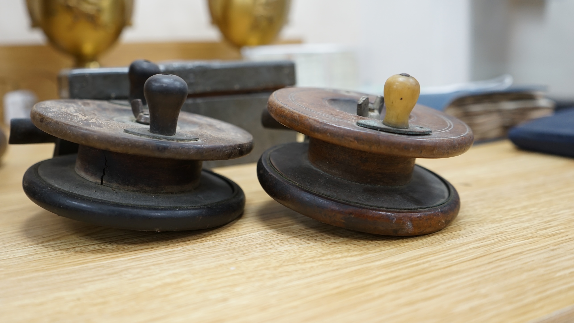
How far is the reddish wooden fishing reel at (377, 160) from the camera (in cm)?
47.1
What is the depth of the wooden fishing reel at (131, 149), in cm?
45.5
